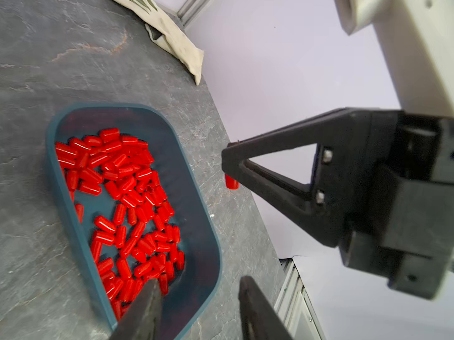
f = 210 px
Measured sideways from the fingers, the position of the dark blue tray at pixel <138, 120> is 8 centimetres left.
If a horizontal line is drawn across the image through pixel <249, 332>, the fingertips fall above it.
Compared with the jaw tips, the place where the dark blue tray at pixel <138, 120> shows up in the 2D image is higher.
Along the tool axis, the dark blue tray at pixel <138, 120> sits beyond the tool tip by 23 centimetres.
